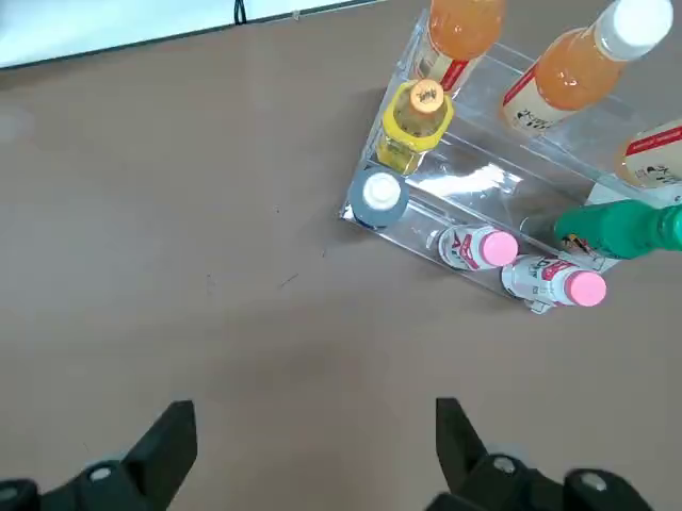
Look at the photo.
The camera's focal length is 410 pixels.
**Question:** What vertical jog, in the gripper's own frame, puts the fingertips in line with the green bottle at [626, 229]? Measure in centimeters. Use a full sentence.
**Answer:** In the gripper's own frame, the vertical correction needed to align with the green bottle at [626, 229] is 5.2 centimeters up.

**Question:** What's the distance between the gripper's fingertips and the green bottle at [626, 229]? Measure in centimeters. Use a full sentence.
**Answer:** The distance from the fingertips to the green bottle at [626, 229] is 40.7 centimeters.

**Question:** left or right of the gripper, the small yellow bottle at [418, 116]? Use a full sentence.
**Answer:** Compared with the jaws, the small yellow bottle at [418, 116] is off to the right.

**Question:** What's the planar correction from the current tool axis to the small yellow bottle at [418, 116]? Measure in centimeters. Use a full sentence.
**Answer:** The sideways and vertical offset from the gripper's axis to the small yellow bottle at [418, 116] is 7.4 centimeters to the right and 15.2 centimeters up.

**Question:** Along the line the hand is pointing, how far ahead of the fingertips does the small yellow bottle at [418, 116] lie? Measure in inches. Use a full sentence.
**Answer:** The axial distance from the jaws to the small yellow bottle at [418, 116] is 8.7 inches.

